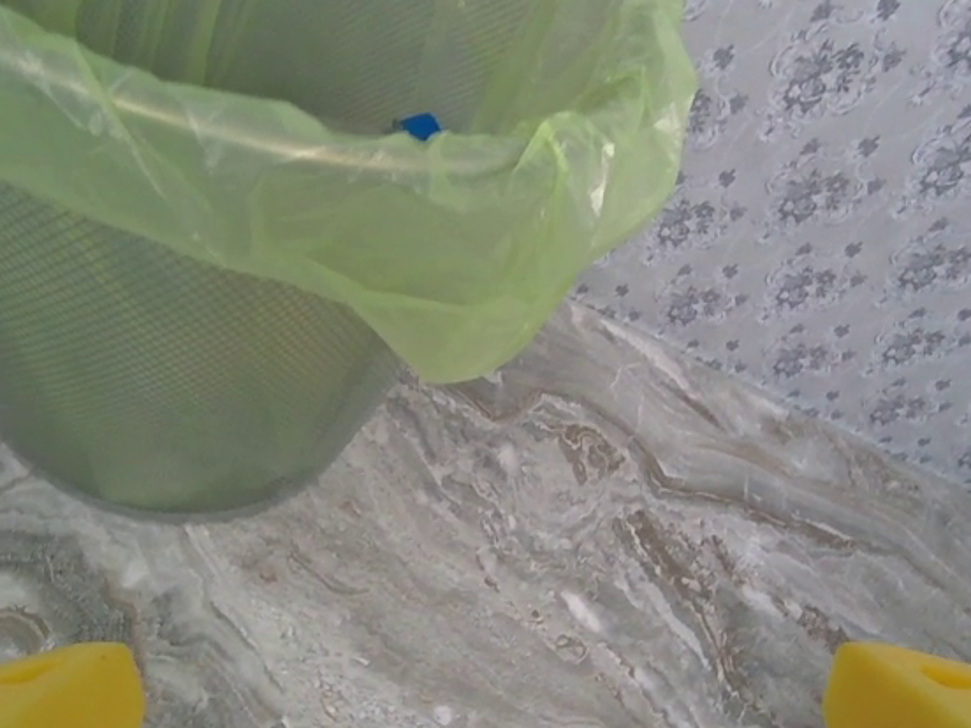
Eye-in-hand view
Prompt: what side of the bin seen at (x=132, y=183) is the gripper on, horizontally speaking, in this image?
A. right
B. left
Response: A.

Prompt: which vertical way in the frame should the gripper move to line up with the lime-green bag liner seen at (x=213, y=131)?
A. down
B. up
Response: B.

Prompt: Which way do we move the lime-green bag liner seen at (x=213, y=131) to line it up with the gripper, right or left in the photo?
A. right
B. left
Response: A.

Prompt: gripper needs to back off from the bin seen at (x=132, y=183) — up or down in the frame?
A. up
B. down
Response: B.

Prompt: Does a 11 cm forward stroke of the gripper carry the fingertips past the lime-green bag liner seen at (x=213, y=131)?
A. No
B. Yes
Response: B.

